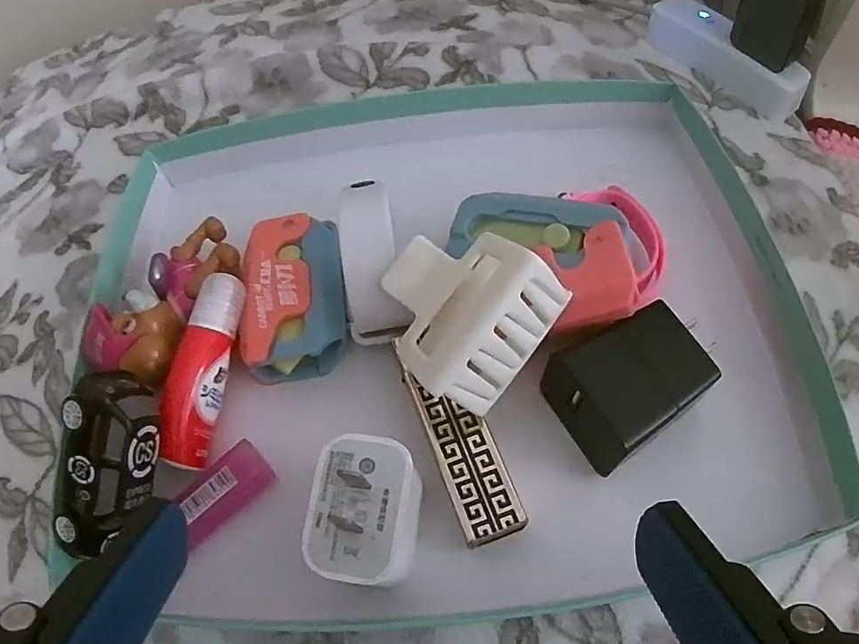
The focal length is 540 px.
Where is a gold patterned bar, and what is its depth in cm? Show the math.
Location: (473, 472)
Endpoints: (436, 461), (493, 439)
Size in pixels = √((493 − 436)² + (461 − 439)²) = 61 px
Actual size ≈ 2.0 cm
Depth = focal length × actual size ÷ size in pixels = 540 × 2.0 ÷ 61 = 17.7 cm
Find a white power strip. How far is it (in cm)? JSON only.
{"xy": [722, 54], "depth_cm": 26.7}
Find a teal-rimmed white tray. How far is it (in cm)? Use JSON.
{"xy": [398, 105], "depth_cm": 25.4}
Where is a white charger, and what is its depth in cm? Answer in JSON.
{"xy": [356, 519], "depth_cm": 14.2}
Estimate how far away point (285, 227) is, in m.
0.22
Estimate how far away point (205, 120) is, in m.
0.31
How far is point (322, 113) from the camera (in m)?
0.26
